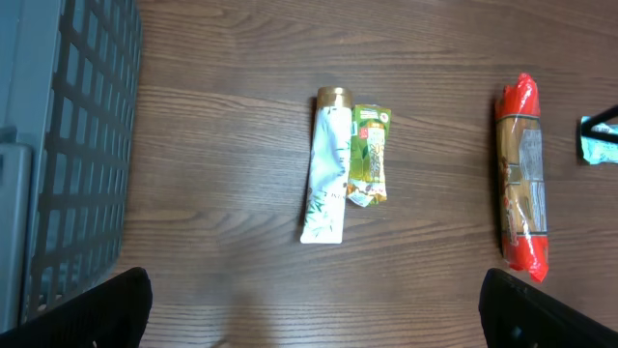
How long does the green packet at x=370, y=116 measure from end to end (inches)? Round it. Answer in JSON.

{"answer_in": 5}

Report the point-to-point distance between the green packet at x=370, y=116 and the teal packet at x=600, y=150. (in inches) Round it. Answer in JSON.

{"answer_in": 17}

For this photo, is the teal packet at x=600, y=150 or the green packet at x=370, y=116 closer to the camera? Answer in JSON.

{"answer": "green packet"}

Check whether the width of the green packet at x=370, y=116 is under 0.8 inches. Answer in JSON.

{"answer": false}

